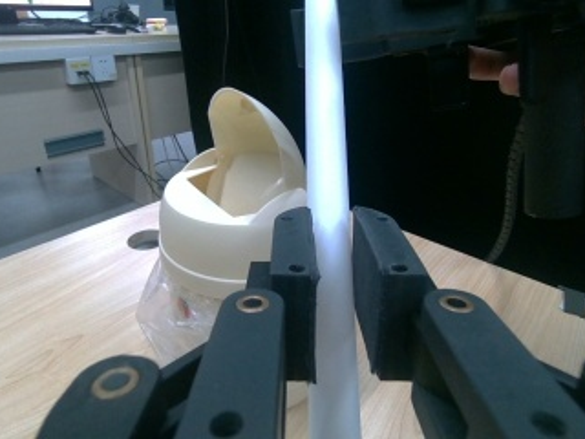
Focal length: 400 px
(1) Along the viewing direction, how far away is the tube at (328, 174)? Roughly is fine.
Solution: 10 cm
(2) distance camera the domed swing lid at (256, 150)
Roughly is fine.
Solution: 28 cm
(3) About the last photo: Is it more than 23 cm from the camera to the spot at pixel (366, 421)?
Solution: yes
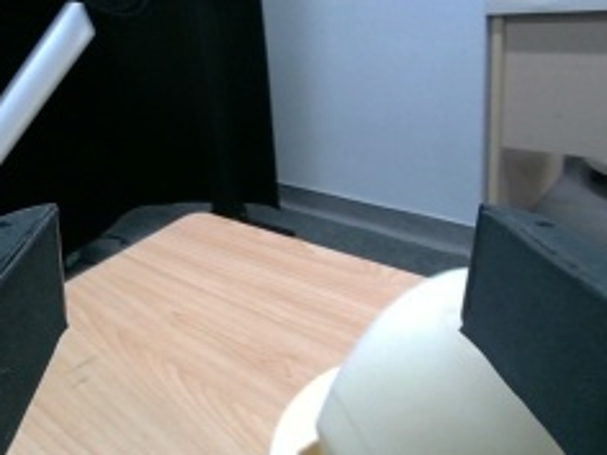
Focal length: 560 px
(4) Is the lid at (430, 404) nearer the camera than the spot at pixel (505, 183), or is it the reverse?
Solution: the lid at (430, 404)
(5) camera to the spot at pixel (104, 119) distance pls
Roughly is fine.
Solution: 157 cm
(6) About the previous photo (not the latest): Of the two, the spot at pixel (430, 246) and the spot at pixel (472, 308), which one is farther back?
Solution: the spot at pixel (430, 246)
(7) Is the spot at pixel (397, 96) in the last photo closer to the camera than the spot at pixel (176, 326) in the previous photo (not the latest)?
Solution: no
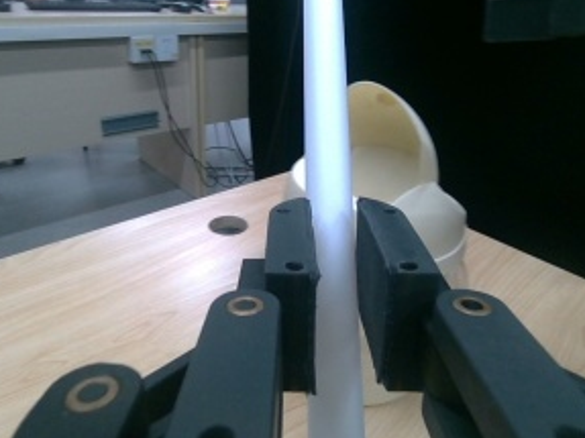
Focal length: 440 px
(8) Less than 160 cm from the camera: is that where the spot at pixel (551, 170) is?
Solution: yes
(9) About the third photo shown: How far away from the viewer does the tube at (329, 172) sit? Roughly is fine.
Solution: 11 cm
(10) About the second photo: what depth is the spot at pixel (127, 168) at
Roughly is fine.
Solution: 168 cm
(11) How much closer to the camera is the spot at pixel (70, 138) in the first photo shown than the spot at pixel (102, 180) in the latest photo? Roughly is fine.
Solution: 53 cm
